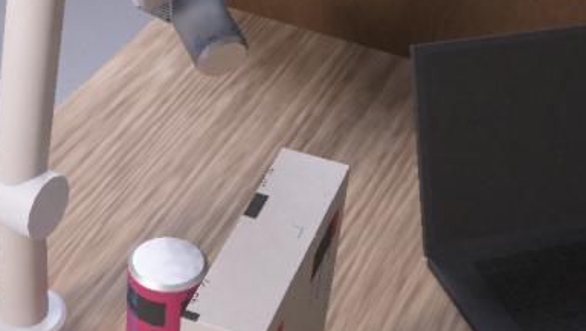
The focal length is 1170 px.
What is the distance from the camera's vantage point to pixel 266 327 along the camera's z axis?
695 millimetres

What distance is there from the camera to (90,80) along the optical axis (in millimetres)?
1377

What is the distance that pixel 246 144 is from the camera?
130.3cm

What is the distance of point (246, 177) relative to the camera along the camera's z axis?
1.253m

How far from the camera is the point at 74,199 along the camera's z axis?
3.917 ft

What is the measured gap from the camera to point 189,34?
3.543 feet

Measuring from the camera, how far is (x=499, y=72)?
1.160m

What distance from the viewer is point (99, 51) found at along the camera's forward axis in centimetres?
272.2
